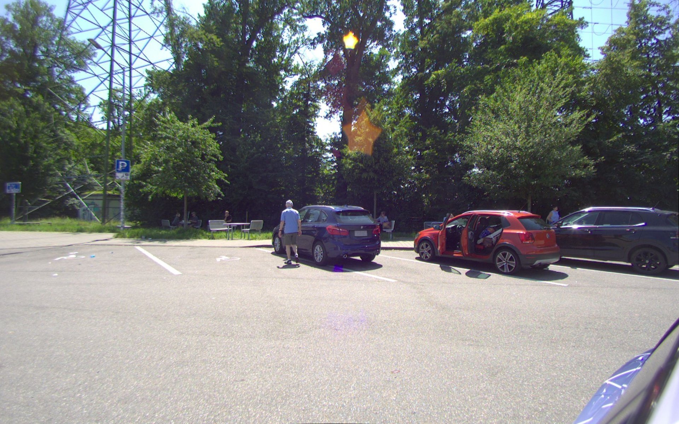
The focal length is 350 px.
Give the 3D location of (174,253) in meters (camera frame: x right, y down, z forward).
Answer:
(-5.24, 1.42, 11.49)

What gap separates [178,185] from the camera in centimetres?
1741

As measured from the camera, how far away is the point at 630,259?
28.5 feet

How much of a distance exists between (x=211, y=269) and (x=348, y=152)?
11103 millimetres

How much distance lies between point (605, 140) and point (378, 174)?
534 inches

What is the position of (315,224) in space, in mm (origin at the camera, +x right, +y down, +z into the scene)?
(-529, 423, 9597)

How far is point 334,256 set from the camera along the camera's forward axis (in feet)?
29.0

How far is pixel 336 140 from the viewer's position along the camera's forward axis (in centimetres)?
2941

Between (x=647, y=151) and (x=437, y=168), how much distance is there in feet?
38.2

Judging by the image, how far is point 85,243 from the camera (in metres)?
14.0

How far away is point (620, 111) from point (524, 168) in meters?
8.63

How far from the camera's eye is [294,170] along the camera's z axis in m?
28.6

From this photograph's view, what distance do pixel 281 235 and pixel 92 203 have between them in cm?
3746

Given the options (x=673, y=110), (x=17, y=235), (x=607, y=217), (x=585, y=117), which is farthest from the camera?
(x=673, y=110)

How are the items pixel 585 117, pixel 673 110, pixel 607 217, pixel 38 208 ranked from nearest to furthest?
pixel 607 217 → pixel 585 117 → pixel 673 110 → pixel 38 208

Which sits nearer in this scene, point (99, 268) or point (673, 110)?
point (99, 268)

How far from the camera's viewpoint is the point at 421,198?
25.8 meters

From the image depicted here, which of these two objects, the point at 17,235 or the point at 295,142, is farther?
the point at 295,142

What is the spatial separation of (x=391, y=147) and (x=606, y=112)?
13.9 metres

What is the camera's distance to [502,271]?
8.47 metres

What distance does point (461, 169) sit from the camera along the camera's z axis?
79.3ft

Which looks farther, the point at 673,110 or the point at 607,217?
the point at 673,110

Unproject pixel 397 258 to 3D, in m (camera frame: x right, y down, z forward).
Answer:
(1.89, 1.46, 10.57)
